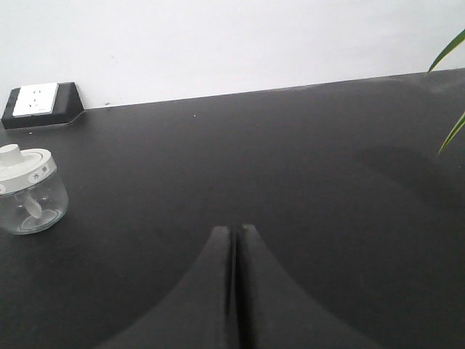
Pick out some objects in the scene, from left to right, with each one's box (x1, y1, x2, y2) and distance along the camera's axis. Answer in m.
glass jar: [0, 145, 68, 235], 0.401 m
black power strip: [1, 82, 84, 129], 0.795 m
green plant: [426, 29, 465, 155], 0.489 m

